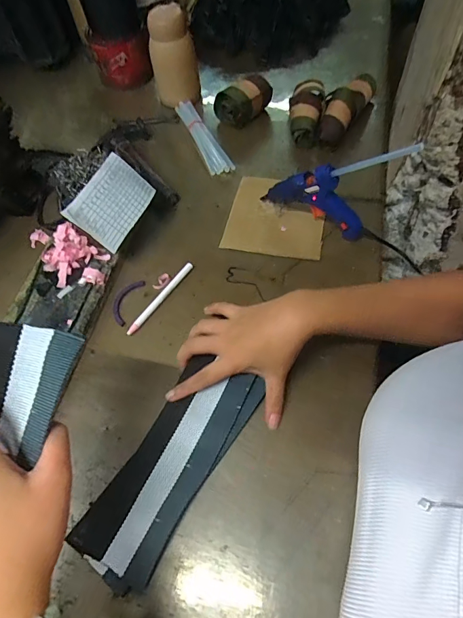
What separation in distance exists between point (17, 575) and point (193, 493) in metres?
0.197

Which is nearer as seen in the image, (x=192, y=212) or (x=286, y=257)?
(x=286, y=257)

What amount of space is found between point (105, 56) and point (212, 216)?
0.416 metres

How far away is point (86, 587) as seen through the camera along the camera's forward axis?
13.86 inches

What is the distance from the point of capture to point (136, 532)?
0.368 metres

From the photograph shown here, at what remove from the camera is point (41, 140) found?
0.709 metres

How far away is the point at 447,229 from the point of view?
0.465 m

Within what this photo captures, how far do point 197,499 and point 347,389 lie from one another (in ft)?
0.624

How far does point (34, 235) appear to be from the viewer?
57.1 cm

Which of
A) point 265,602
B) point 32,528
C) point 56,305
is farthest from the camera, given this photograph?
point 56,305

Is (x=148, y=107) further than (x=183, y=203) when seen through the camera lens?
Yes

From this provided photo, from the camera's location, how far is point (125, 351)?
47.0 cm

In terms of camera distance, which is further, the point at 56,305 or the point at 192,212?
the point at 192,212

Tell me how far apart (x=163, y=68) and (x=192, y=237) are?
12.67 inches

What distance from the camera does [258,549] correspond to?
0.359 meters

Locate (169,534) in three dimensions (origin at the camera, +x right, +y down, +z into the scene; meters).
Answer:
(-0.058, 0.211, 0.367)

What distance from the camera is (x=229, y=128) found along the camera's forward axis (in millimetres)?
656

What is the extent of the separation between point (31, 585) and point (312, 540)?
0.802ft

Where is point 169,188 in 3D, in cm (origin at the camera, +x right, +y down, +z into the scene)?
(-9.4, -18.2, 59.0)

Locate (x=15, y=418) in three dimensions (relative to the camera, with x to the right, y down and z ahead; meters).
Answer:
(-0.148, 0.075, 0.267)

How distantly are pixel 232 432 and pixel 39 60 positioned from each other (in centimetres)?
84.5

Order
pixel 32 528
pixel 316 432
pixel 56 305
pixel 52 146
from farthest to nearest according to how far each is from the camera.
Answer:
1. pixel 52 146
2. pixel 56 305
3. pixel 316 432
4. pixel 32 528

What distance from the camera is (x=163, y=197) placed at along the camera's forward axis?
0.579 metres
